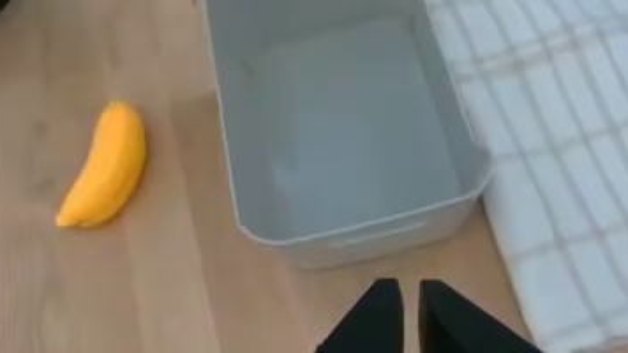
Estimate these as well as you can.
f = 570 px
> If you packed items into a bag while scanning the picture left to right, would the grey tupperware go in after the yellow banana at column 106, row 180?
yes
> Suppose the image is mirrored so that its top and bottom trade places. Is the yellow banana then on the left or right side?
left
